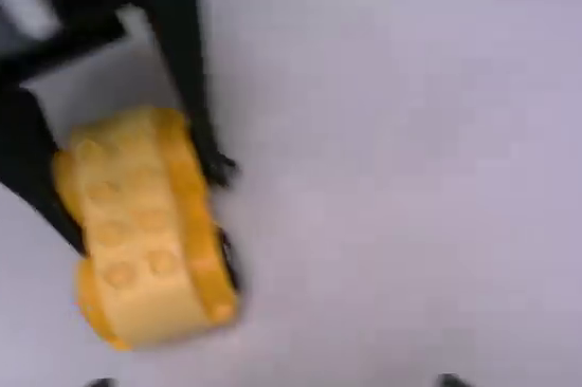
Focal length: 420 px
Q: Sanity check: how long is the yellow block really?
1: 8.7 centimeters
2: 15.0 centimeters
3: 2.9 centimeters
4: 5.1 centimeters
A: 1
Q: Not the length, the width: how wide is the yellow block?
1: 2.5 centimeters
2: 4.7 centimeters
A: 2
